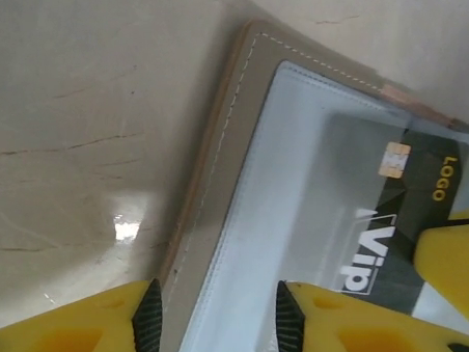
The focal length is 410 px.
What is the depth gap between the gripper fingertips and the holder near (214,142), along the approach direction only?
2.8 centimetres
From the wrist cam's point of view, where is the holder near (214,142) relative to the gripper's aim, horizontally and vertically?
0.1 centimetres left and 2.7 centimetres up
